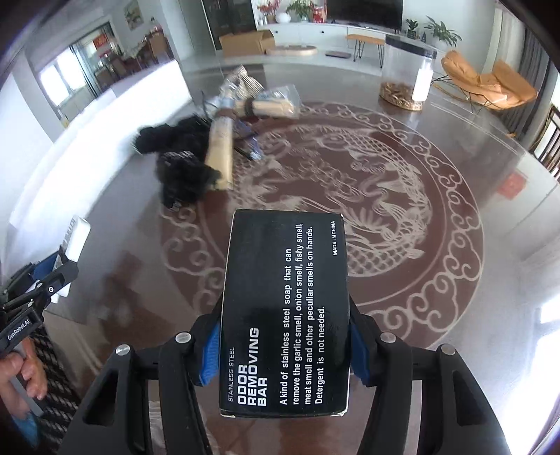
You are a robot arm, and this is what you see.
Which object has the greater depth, the patterned table @ (438, 210) or the point at (303, 131)?
=> point at (303, 131)
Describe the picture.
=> A gripper holds a black box with white text over a glossy brown patterned table, with a pile of mixed items, a clear jar and a living area beyond, and a hand with another gripper at the left.
The spot @ (221, 151) to the patterned table @ (438, 210), how far, in cm? Leave out the unit.
=> 22.8
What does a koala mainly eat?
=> A koala mainly eats eucalyptus leaves.
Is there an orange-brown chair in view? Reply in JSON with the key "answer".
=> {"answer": "yes"}
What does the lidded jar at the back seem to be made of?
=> It seems to be made of clear plastic or glass.
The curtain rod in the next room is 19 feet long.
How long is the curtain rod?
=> The curtain rod is 19 feet long.
